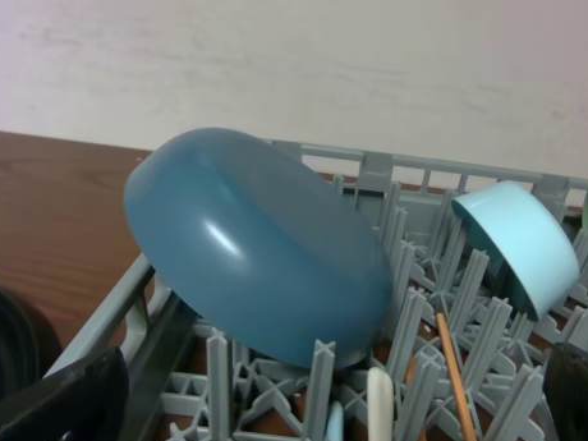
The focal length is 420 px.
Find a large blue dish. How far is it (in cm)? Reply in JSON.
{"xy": [266, 253], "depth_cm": 21.1}
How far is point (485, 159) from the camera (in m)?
0.574
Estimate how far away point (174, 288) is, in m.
0.201
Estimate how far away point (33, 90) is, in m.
0.576
